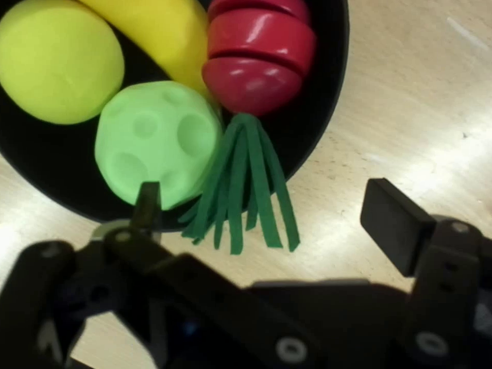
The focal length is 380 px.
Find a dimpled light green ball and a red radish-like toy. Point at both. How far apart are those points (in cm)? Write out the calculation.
Dimpled light green ball: at (157, 140), depth ≈ 16.4 cm
Red radish-like toy: at (260, 38), depth ≈ 16.2 cm
Difference in the image plane ≈ 6.2 cm
Depth difference = 16.4 - 16.2 = 0.2 cm
Distance = √(difference in the image plane² + depth difference²) = √(6.2² + 0.2²) = 6.2 cm
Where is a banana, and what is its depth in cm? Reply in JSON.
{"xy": [162, 22], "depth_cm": 17.4}
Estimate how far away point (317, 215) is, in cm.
25.1
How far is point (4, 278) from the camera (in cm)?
28.1
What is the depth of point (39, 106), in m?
0.173
